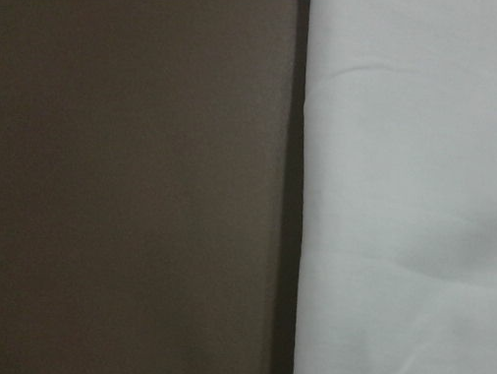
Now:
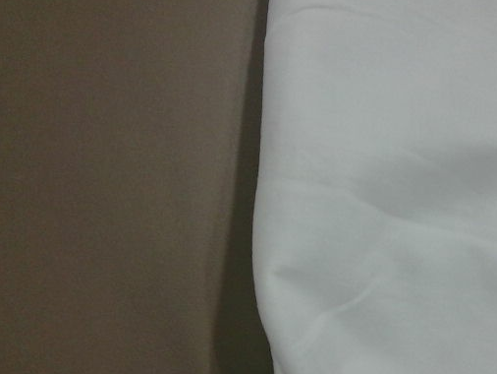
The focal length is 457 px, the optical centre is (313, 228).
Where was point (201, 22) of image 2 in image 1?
[231, 63]
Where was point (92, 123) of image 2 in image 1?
[128, 174]
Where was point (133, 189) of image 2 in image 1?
[170, 240]
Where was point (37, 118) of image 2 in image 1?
[74, 172]
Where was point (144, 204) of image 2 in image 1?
[182, 255]
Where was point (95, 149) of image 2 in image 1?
[132, 201]
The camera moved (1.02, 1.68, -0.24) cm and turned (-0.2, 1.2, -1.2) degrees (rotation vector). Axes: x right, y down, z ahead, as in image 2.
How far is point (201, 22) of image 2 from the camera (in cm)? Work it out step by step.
Match in image 1: (231, 63)
Lens distortion: small
With the camera's turn undone = (231, 63) rotated by (0.2, -1.2, 1.2) degrees = (224, 59)
Disparity in y = 59 - 22 = 37 px
Pixels from centre = 59 - 228 = -169 px
Depth = (focal length · move down - pixels from centre · move ahead) / disparity = (457 · 1.68 - (-169) · (-0.24)) / 37 = (767.76 - 40.56) / 37 = 727.2 / 37 = 19.7 cm
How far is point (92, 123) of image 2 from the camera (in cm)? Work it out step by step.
Match in image 1: (128, 174)
Lens distortion: small
With the camera's turn undone = (128, 174) rotated by (0.2, -1.2, 1.2) degrees = (118, 168)
Disparity in y = 168 - 123 = 45 px
Pixels from centre = 168 - 228 = -60 px
Depth = (focal length · move down - pixels from centre · move ahead) / disparity = (457 · 1.68 - (-60) · (-0.24)) / 45 = (767.76 - 14.4) / 45 = 753.36 / 45 = 16.7 cm
